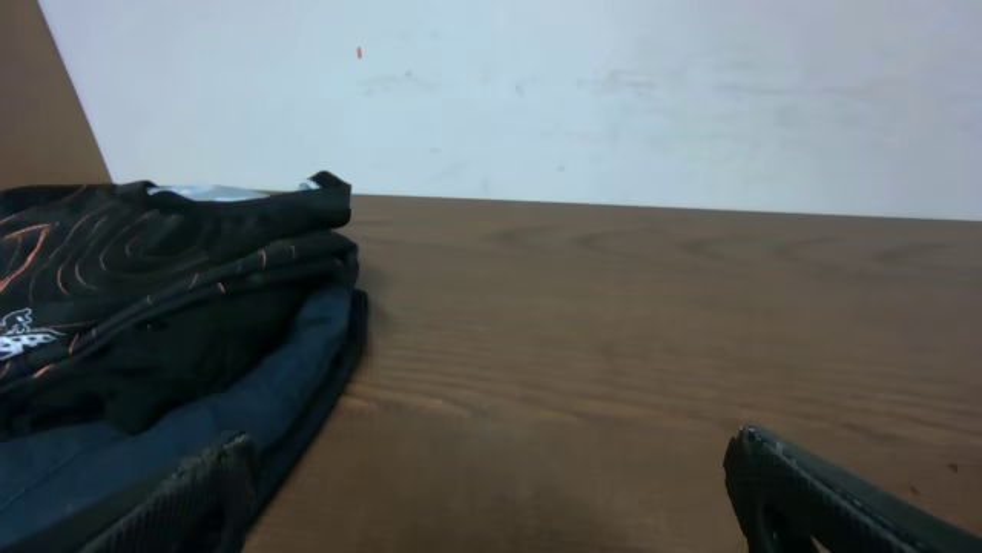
Q1. by how far is the blue garment at pixel 66,466 above or below the gripper axis in the wrist cam image
No need to be exact.
A1. Jog 0.09 m down.

Q2. How far does the arm still need to advance before the fingertips are even with the blue garment at pixel 66,466? No need to be exact.
A2. 0.08 m or so.

Q3. Looking at this frame, should the TCP go left to align with the blue garment at pixel 66,466?
A3. Yes

